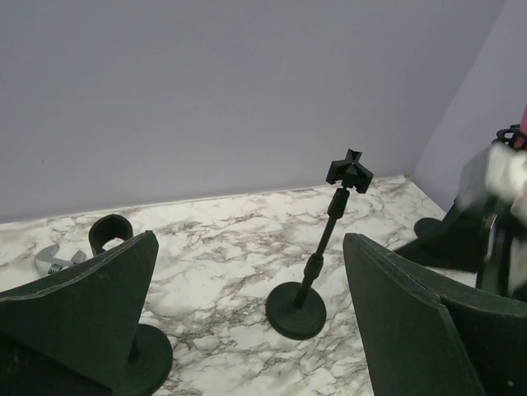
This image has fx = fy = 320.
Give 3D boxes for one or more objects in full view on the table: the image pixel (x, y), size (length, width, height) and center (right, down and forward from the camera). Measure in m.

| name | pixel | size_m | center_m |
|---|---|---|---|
| black adjustable stand | [296, 311] | [0.102, 0.092, 0.313] | [0.079, 0.089, 0.474] |

